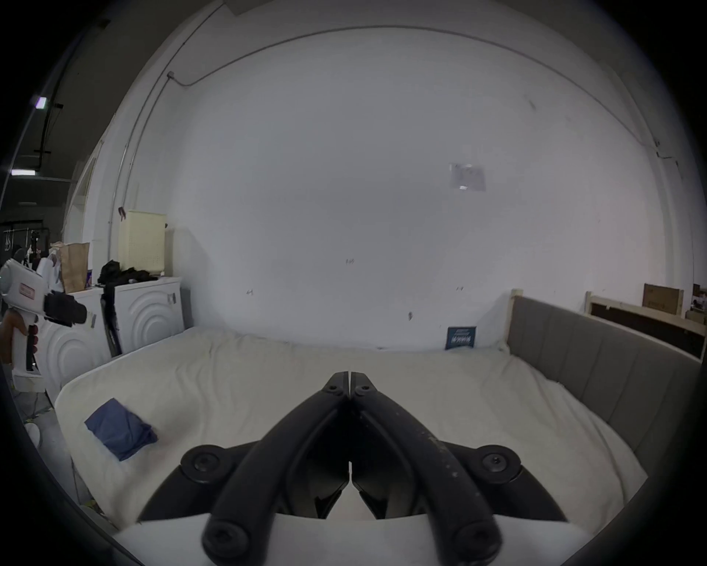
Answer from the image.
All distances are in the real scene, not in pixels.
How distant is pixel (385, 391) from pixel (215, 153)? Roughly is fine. 1919 millimeters.
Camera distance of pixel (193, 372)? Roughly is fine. 638 millimeters.
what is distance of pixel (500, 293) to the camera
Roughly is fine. 1016 millimeters.
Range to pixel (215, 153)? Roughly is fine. 1197 millimeters.
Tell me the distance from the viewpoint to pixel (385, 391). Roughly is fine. 674 millimeters.
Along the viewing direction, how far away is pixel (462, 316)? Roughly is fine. 1063 millimeters.
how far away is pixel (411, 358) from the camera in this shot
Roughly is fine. 943 millimeters.
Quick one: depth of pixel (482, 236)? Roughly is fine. 1007 millimeters.
